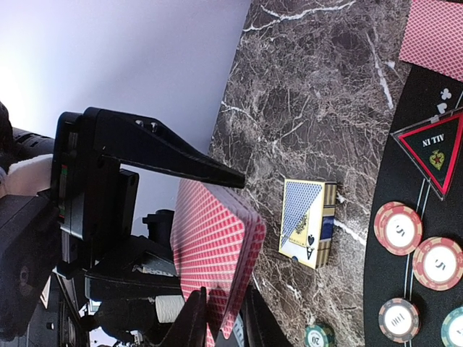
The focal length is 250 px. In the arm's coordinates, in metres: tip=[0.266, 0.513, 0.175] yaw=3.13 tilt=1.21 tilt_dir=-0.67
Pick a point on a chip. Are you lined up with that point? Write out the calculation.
Chip: at (399, 317)
Going straight down, the gripper lands at: (225, 299)
Offset right in the picture ≈ 0.009 m
Offset up in the picture ≈ -0.055 m
Picture right, in the arm's axes = (cos(yaw), sin(yaw)) = (cos(3.13), sin(3.13)) = (-1.000, 0.012)
Picture up, in the arm's axes = (-sin(yaw), cos(yaw)) = (-0.012, -1.000)
Move = offset right * picture right + offset up * picture up = 0.009 * (-1.000, 0.012) + (-0.055) * (-0.012, -1.000) = (-0.008, 0.055) m
Target = tip + move = (0.266, 0.513) + (-0.008, 0.055) = (0.258, 0.568) m
Distance to move = sqrt((-0.008)^2 + 0.055^2) = 0.056 m
Lined up (within 0.02 m)? 0.056 >= 0.02, so no
